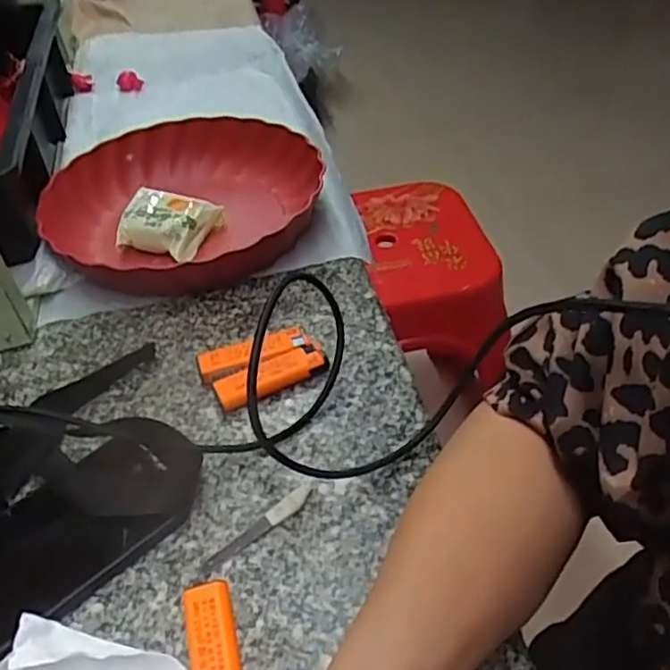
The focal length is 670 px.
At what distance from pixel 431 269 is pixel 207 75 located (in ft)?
1.37

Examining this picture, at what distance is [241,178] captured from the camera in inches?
26.75

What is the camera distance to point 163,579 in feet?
1.21

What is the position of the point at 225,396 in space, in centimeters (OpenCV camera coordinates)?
(-7.4, 4.1, 44.8)

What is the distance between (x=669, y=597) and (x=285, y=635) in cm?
18.3

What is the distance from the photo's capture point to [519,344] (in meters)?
0.37

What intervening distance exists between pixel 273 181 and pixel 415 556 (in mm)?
456

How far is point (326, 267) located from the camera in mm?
559

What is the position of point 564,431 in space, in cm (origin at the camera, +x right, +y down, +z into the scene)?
(10.8, 4.5, 31.3)

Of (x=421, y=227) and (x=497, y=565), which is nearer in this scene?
(x=497, y=565)

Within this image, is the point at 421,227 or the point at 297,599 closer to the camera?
the point at 297,599

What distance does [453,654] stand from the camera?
270mm

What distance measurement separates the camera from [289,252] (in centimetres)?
55.3

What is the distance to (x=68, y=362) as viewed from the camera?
50.6 centimetres

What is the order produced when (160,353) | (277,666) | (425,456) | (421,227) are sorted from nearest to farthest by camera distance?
(277,666), (425,456), (160,353), (421,227)

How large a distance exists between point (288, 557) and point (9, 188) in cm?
37.8

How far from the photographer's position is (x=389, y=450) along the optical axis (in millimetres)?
415

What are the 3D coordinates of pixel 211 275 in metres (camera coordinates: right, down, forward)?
(-0.097, -0.046, 0.520)

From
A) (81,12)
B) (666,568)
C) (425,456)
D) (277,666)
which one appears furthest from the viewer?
(81,12)

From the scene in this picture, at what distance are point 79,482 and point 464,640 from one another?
23.4 centimetres

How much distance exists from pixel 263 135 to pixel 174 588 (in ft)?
1.53

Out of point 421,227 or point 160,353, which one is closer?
point 160,353

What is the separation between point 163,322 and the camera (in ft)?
1.75
